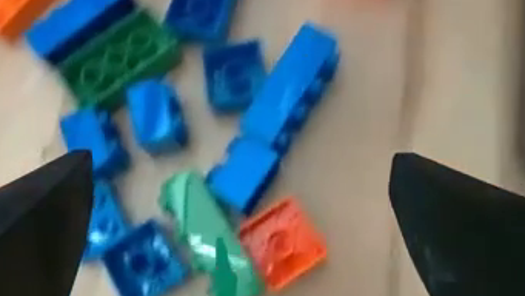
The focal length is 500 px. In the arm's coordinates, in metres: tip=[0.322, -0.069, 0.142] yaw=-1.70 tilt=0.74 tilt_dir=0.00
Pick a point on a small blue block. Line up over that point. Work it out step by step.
Small blue block: pixel (233, 60)
Going straight down, the gripper lands at: (250, 243)
Error right in the image ~ -0.006 m
Error up in the image ~ 0.094 m
Image right, in the arm's axes = (cos(yaw), sin(yaw)) = (cos(-1.70), sin(-1.70)) = (-0.129, -0.992)
Image up, in the arm's axes = (-sin(yaw), cos(yaw)) = (0.992, -0.129)
Move = error right * image right + error up * image up = -0.006 * (-0.129, -0.992) + 0.094 * (0.992, -0.129) = (0.094, -0.006) m
New position = tip + move = (0.322, -0.069) + (0.094, -0.006) = (0.416, -0.075) m
Length of the move = sqrt(0.094**2 + (-0.006)**2) = 0.094 m
Lined up before moving (within 0.02 m)? 0.094 >= 0.02, so no
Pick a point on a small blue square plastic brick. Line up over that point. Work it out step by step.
Small blue square plastic brick: pixel (148, 270)
Going straight down, the gripper lands at: (250, 243)
Error right in the image ~ -0.049 m
Error up in the image ~ -0.011 m
Image right, in the arm's axes = (cos(yaw), sin(yaw)) = (cos(-1.70), sin(-1.70)) = (-0.129, -0.992)
Image up, in the arm's axes = (-sin(yaw), cos(yaw)) = (0.992, -0.129)
Move = error right * image right + error up * image up = -0.049 * (-0.129, -0.992) + (-0.011) * (0.992, -0.129) = (-0.005, 0.050) m
New position = tip + move = (0.322, -0.069) + (-0.005, 0.050) = (0.317, -0.019) m
Length of the move = sqrt((-0.005)**2 + 0.050**2) = 0.050 m
Lined up before moving (within 0.02 m)? 0.050 >= 0.02, so no
